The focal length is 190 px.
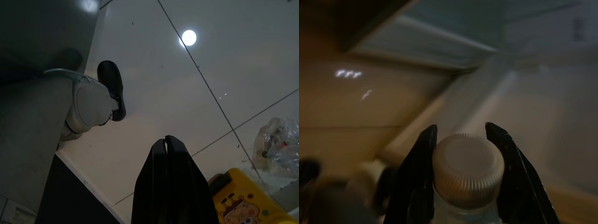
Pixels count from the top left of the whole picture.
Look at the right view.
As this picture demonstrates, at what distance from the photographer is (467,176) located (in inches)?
2.51

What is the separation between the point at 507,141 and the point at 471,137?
0.016m

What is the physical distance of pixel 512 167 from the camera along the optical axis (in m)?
0.071

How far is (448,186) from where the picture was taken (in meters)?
0.064

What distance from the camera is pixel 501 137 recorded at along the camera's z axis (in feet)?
0.280

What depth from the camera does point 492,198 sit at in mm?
66

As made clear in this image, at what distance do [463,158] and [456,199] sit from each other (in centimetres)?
1.4

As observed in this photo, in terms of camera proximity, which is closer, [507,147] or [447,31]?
[507,147]

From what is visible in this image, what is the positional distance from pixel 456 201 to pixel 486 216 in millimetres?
15

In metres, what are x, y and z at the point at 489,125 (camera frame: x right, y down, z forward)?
(0.020, 0.007, 0.099)

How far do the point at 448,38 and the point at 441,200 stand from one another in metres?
0.499

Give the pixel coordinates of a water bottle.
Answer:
(468, 168)

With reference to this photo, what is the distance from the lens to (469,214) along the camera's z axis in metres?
0.068

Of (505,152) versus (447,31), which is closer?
(505,152)

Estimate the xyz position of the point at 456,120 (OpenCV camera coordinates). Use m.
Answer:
(0.022, 0.029, 0.650)

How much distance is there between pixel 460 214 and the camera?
6.8 centimetres

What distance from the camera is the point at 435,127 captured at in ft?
0.316

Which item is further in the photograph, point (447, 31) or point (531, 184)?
point (447, 31)
